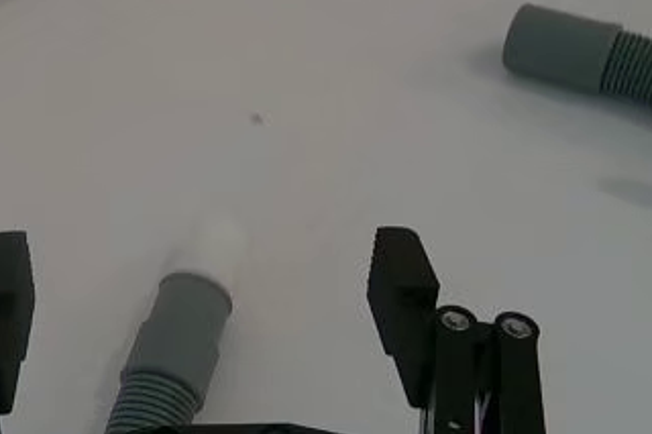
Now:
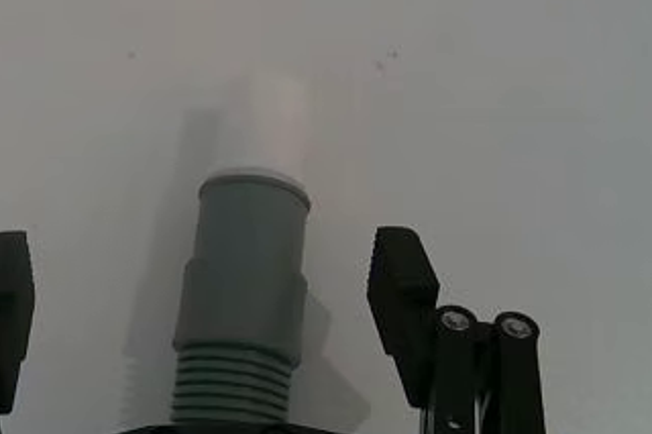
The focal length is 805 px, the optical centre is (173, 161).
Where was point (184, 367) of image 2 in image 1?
[132, 384]
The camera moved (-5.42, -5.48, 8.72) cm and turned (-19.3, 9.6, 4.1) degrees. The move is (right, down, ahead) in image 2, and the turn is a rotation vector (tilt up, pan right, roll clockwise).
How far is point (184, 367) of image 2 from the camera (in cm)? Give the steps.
Match in image 1: (132, 384)
Lens distortion: small
Without the rotation = (132, 384) rotated by (19.3, -9.6, -4.1) degrees = (3, 116)
Parallax in y = 116 - 367 = -251 px
Pixels from centre = 116 - 161 = -45 px
Depth = (focal length × move down - pixels from centre × move ahead) / parallax = (805 × (-5.48) - (-45) × 8.72) / (-251) = (-4411.4 - (-392.4)) / (-251) = -4019 / (-251) = 16.0 cm
